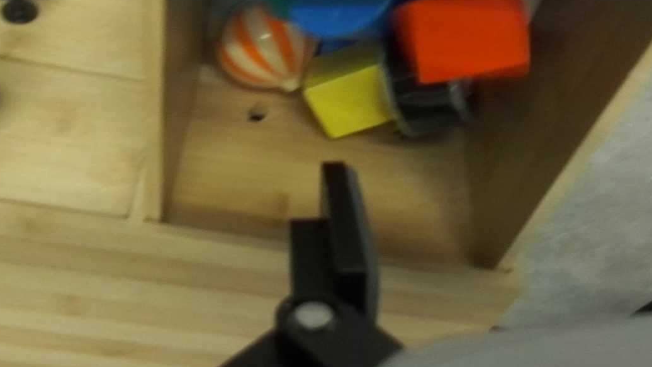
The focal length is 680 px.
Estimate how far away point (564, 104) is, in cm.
25.0
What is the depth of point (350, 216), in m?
0.13
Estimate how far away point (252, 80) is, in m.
0.33
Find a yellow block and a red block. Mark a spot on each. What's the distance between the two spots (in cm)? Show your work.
Yellow block: pixel (342, 84), depth ≈ 30.8 cm
Red block: pixel (460, 27), depth ≈ 25.0 cm
Offset across the image ≈ 4.2 cm
Depth offset = 30.8 − 25.0 = 5.8 cm
Straight-line distance = √(offset across the image² + depth offset²) = √(4.2² + 5.8²) = 7.2 cm
